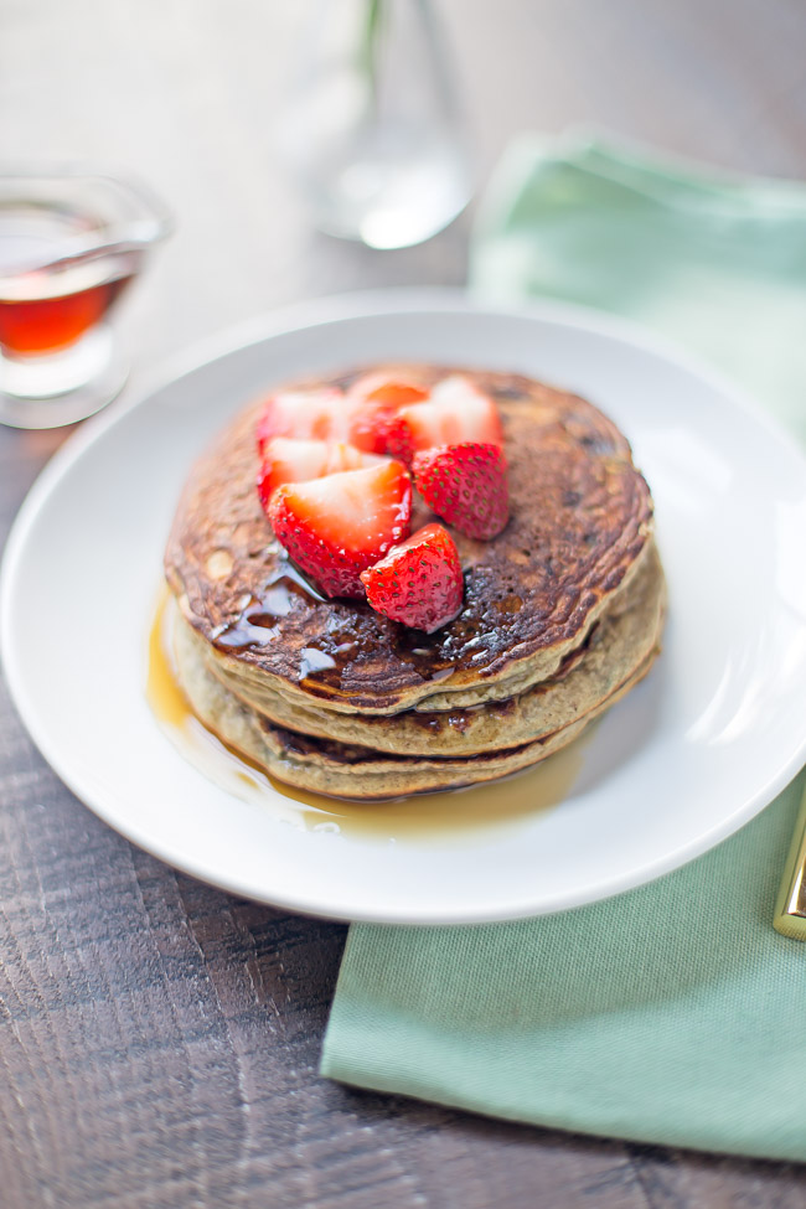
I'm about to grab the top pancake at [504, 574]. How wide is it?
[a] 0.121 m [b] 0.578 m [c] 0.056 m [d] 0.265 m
[a] 0.121 m
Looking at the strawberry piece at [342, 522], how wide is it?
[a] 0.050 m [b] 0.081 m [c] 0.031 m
[c] 0.031 m
